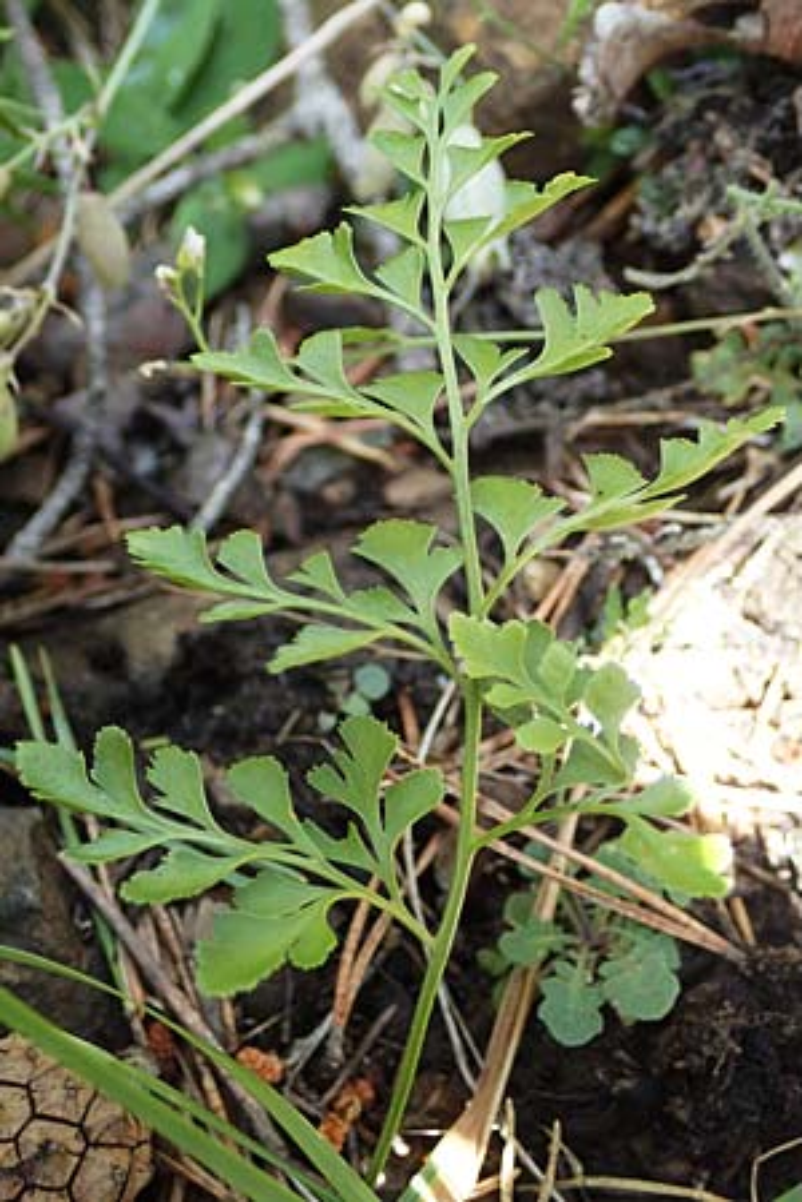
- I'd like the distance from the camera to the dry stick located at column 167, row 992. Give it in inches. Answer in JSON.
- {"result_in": 7.4}
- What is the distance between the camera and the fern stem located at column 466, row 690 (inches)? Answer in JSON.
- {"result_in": 6.5}
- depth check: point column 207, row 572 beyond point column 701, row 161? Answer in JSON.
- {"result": false}
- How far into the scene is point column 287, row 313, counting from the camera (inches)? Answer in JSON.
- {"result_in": 10.4}
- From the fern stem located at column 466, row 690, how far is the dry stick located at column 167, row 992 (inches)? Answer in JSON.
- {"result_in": 1.7}
